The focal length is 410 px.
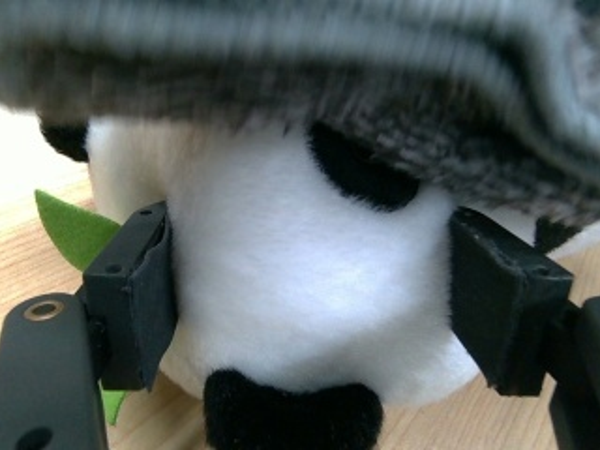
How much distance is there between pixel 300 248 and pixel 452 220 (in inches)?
1.24

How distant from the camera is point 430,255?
8.5 cm

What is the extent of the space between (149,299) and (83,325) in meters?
0.013

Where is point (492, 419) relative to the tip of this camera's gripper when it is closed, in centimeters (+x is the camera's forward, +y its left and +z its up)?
(4.2, -7.1, -6.4)

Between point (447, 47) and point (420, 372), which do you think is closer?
point (447, 47)

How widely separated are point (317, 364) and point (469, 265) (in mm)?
35

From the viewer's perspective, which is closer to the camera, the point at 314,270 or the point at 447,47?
the point at 447,47

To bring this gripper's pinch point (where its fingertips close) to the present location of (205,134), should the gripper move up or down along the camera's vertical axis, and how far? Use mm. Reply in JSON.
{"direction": "up", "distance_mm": 27}

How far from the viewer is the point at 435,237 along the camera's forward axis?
0.279 ft

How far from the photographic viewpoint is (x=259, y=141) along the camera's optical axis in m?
0.084

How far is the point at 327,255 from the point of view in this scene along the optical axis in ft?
0.292

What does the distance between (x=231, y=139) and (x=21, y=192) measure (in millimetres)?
113

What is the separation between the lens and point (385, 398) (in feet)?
0.290

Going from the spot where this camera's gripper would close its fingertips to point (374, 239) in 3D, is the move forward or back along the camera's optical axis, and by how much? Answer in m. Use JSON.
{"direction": "back", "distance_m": 0.023}

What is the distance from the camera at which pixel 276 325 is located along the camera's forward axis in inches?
3.13

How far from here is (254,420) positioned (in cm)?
7.6

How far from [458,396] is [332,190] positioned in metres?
0.112

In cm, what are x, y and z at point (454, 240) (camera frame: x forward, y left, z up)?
(8.6, -3.1, -0.3)

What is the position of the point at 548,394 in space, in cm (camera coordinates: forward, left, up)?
(17.0, -9.8, -6.7)

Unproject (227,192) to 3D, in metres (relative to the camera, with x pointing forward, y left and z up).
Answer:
(0.087, 0.016, 0.007)

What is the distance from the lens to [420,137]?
82mm

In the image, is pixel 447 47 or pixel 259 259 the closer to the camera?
pixel 447 47

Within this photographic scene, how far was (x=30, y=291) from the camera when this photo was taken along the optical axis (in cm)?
12.7

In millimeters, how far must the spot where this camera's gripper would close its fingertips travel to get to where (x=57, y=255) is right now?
89

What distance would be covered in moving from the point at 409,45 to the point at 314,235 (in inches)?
1.59
